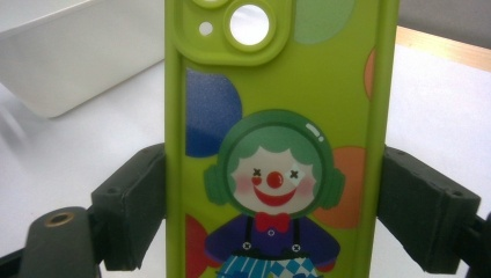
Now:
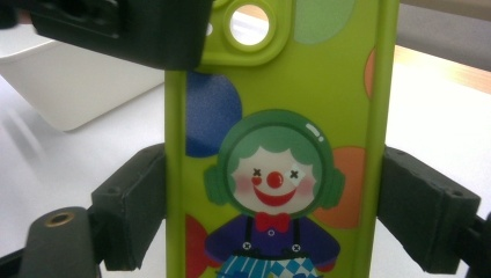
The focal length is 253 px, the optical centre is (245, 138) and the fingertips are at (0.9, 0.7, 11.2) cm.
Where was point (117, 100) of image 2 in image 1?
[106, 84]
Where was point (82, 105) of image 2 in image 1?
[69, 91]
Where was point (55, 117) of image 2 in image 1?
[38, 104]
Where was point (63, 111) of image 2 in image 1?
[47, 98]
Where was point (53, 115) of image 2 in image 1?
[37, 102]
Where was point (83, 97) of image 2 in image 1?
[67, 83]
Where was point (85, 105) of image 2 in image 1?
[69, 91]
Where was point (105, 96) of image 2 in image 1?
[93, 81]
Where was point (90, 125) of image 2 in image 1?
[78, 111]
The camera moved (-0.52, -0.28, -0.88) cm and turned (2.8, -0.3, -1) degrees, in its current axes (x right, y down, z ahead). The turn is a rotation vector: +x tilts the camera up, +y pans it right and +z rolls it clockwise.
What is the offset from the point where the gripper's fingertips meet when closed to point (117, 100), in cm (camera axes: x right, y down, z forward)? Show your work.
Same point in image 1: (106, 84)
Lens distortion: small
Corrected for the turn = (106, 84) rotated by (-2.8, 0.3, 1) degrees = (110, 95)
Disparity in x = 110 - 117 = -7 px, too small to triangulate
Depth ≈ 28.8 cm
Right of the camera = (x - centre x) * depth / focal length = (117 - 245) * 28.8 / 253 = -14.6 cm
Down from the camera = (y - centre y) * depth / focal length = (100 - 138) * 28.8 / 253 = -4.3 cm
Offset = (right, down, depth) - fingertips = (-14.6, -4.3, 28.8) - (0.9, 0.7, 11.2) = (-15.5, -5.0, 17.6) cm
If I closed now, would that point be between the fingertips? no
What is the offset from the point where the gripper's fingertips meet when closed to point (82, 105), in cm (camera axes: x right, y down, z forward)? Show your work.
Same point in image 1: (69, 91)
Lens distortion: small
Corrected for the turn = (69, 91) rotated by (-2.8, 0.3, 1) degrees = (73, 101)
Disparity in x = 73 - 82 = -9 px, too small to triangulate
Depth ≈ 26.4 cm
Right of the camera = (x - centre x) * depth / focal length = (82 - 245) * 26.4 / 253 = -17.0 cm
Down from the camera = (y - centre y) * depth / focal length = (105 - 138) * 26.4 / 253 = -3.4 cm
Offset = (right, down, depth) - fingertips = (-17.0, -3.4, 26.4) - (0.9, 0.7, 11.2) = (-17.9, -4.1, 15.2) cm
If I closed now, would that point be between the fingertips? no
